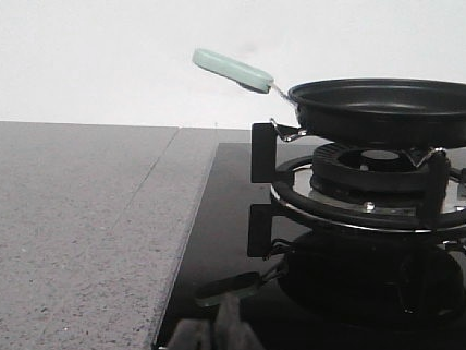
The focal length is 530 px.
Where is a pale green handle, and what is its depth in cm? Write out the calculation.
Position in the image: (248, 76)
Edges: (193, 54), (271, 86)
Span in the image = sqrt((271 - 193)^2 + (86 - 54)^2) = 84 px
Real span: about 6.4 cm
Depth = focal length * real span / span in the image = 530 * 6.4 / 84 = 40.4 cm
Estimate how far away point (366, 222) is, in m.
0.376
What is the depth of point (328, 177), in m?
0.423
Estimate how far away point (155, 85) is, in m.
0.702
